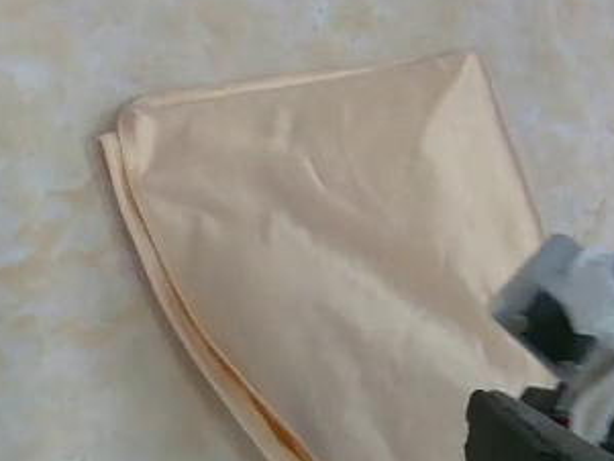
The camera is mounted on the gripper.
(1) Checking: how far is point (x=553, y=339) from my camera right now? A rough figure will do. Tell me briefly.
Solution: Roughly 29 cm from the viewpoint.
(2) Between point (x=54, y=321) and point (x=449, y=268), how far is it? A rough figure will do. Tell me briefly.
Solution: Somewhere around 23 cm.
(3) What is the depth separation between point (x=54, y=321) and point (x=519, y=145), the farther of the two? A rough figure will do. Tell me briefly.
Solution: That's about 20 cm.
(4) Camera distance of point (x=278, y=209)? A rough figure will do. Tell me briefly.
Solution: 44 cm.
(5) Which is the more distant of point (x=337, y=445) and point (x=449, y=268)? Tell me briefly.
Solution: I'd go with point (x=449, y=268).
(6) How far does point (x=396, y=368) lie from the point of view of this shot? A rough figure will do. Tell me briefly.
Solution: It's 46 cm away.
